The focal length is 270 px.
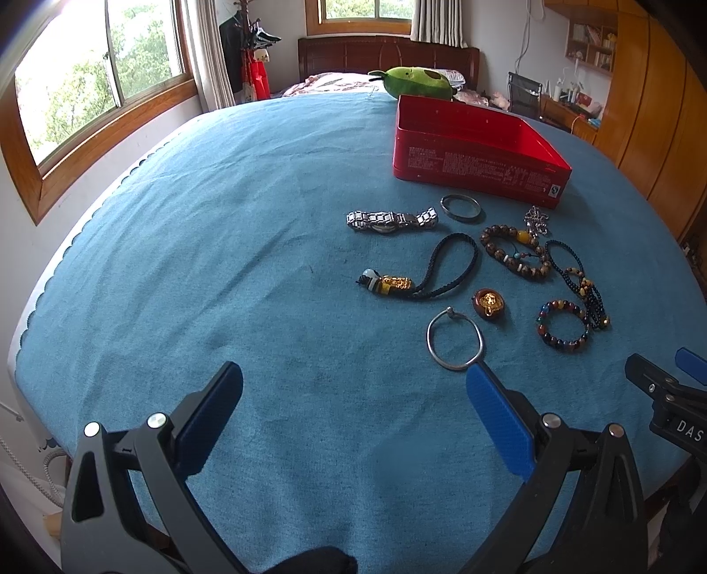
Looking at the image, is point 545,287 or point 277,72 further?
point 277,72

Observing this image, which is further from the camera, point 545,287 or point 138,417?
point 545,287

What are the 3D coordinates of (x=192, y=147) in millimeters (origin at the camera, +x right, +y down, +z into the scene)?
(-358, -316, 462)

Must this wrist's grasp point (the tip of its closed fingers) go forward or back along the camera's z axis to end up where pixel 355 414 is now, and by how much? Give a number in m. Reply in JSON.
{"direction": "forward", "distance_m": 0.033}

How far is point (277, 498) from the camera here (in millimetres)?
127

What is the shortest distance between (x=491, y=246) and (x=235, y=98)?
2.448 m

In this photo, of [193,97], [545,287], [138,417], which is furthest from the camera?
[193,97]

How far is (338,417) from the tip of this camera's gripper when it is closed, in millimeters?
59

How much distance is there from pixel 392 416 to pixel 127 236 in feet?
1.330

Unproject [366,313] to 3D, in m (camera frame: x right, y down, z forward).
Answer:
(0.010, 0.018, 0.210)

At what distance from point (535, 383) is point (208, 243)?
1.104ft

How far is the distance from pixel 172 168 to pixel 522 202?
23.57 inches

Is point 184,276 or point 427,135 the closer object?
point 184,276

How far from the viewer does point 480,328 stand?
0.199 metres

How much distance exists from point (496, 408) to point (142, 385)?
0.248m

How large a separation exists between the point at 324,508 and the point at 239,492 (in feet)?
0.185

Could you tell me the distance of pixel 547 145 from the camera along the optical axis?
1.014ft

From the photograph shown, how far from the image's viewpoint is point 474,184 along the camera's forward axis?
0.308 metres

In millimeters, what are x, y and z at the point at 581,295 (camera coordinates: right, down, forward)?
(235, 6, 208)

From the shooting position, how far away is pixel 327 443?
152mm

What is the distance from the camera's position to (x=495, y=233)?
256 mm

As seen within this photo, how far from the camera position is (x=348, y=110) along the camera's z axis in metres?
0.527

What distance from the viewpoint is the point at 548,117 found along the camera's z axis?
5.314 feet

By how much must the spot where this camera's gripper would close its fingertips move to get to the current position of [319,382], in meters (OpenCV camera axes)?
(-0.024, 0.028, 0.047)

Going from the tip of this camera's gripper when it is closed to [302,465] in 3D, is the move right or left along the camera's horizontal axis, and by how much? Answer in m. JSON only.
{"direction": "left", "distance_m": 0.032}

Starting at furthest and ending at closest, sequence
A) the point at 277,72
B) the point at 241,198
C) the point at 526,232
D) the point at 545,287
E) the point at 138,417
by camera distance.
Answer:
the point at 277,72 > the point at 241,198 > the point at 526,232 > the point at 545,287 > the point at 138,417

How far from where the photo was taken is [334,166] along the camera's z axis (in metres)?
0.347
